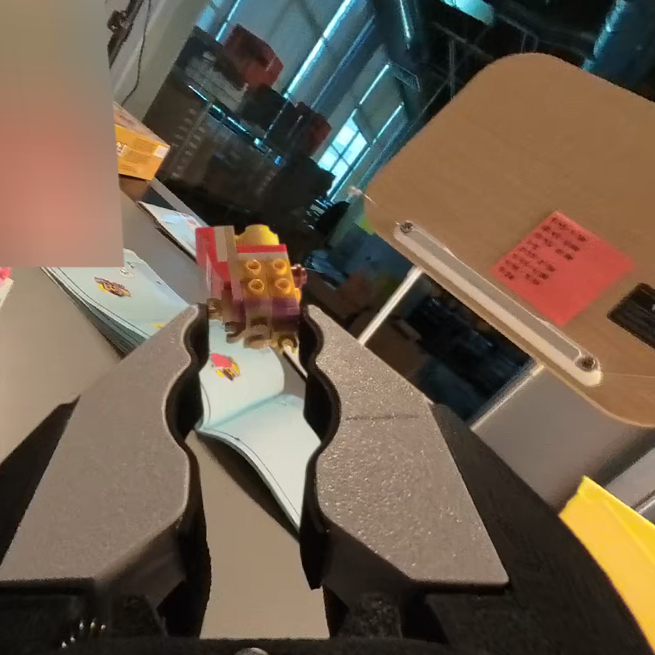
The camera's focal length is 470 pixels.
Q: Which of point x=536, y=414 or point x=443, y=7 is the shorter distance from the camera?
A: point x=536, y=414
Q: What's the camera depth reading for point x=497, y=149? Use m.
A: about 0.50 metres
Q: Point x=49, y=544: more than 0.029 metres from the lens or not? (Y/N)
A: Y
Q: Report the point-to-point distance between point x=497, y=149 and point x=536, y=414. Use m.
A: about 3.82 metres
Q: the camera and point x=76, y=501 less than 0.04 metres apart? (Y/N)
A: N
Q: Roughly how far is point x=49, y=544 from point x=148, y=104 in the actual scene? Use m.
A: about 3.98 metres
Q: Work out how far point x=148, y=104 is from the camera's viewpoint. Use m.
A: about 3.42 metres
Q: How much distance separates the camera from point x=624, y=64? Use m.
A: about 3.98 metres
